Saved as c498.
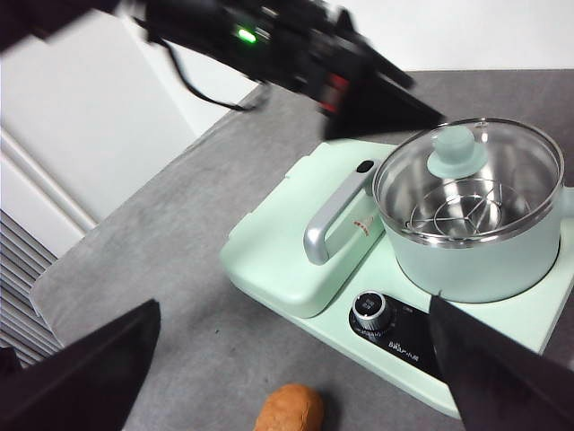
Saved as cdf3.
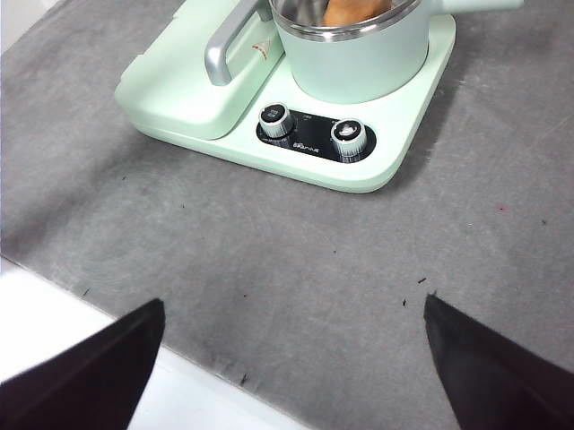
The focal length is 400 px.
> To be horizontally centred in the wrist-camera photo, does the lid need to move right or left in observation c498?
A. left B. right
A. left
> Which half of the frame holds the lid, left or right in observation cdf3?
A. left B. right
A. left
